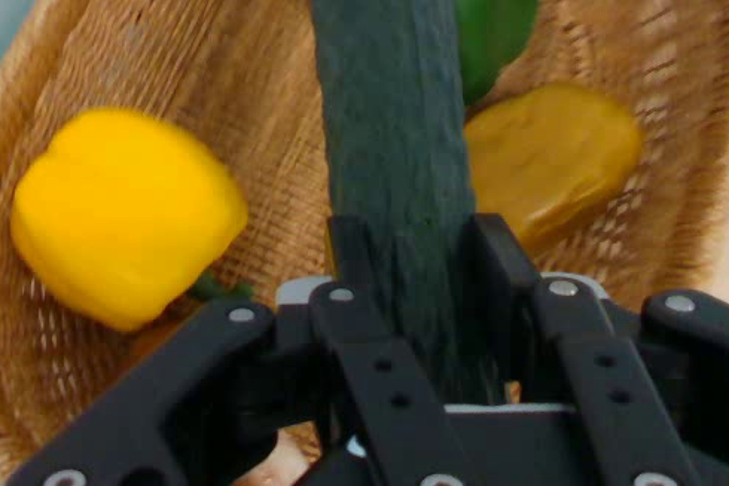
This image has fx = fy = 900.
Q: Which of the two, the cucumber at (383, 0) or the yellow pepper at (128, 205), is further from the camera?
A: yellow pepper
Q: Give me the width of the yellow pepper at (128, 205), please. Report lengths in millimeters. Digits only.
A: 78
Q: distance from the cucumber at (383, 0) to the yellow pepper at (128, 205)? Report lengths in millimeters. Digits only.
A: 146
